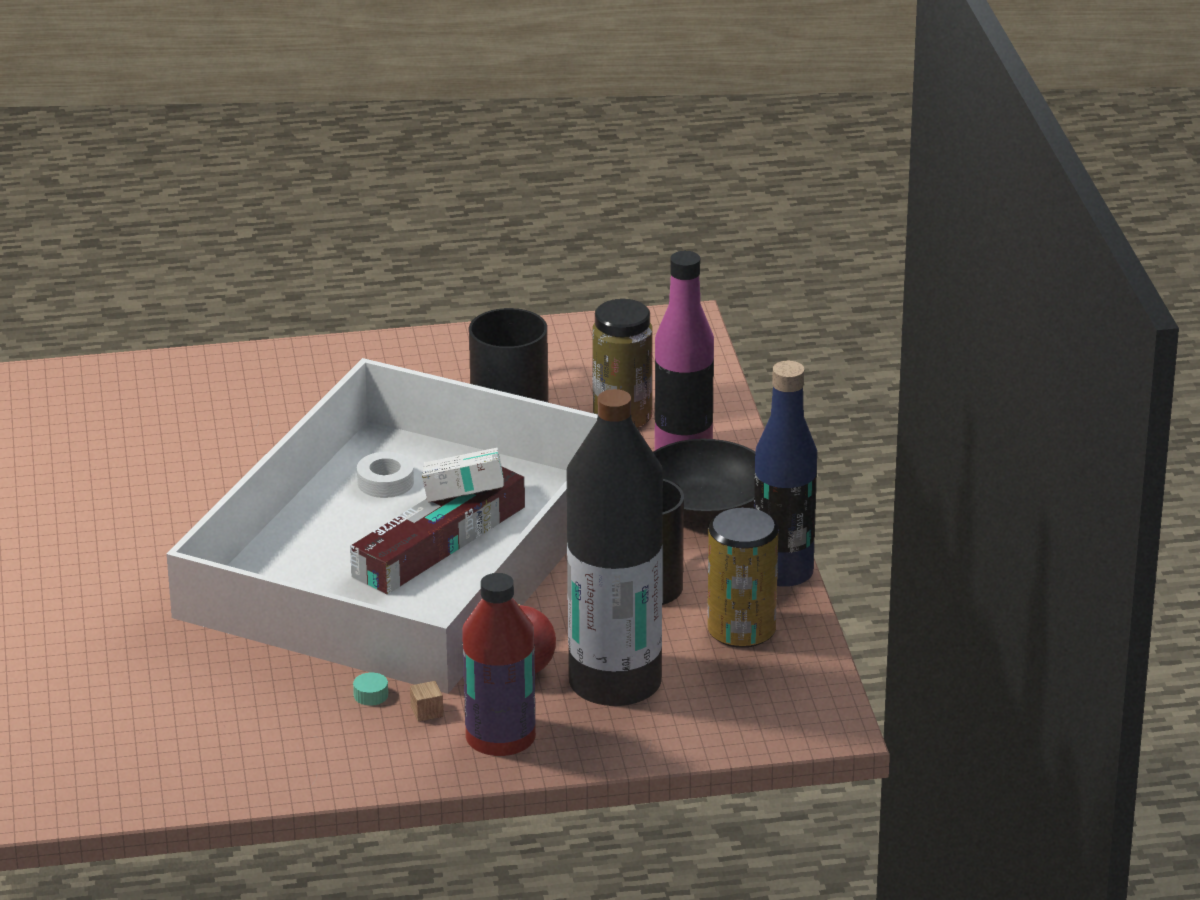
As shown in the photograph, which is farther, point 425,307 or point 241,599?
point 425,307

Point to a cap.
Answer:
(370, 688)

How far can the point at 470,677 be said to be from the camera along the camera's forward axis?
3356 millimetres

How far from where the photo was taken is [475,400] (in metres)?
3.798

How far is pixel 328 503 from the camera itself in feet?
12.276

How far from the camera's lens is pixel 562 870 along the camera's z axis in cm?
475.2

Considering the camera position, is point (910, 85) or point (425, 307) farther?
point (910, 85)

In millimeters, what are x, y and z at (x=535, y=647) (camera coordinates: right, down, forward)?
(-60, 185, 3456)

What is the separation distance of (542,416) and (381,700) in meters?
0.438

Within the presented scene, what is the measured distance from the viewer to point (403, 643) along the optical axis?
3.463 meters

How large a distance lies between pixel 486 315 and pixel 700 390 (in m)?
0.256

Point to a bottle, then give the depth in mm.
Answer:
(788, 475), 3549 mm

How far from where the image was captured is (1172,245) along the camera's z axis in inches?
241.43

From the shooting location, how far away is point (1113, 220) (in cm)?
334.4

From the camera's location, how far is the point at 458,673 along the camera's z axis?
3482 mm

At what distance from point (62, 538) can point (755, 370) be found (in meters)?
2.255

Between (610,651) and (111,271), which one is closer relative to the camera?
(610,651)

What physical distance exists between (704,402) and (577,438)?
0.442 ft

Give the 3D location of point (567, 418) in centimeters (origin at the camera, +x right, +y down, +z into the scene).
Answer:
(-3.3, -3.2, 375.8)
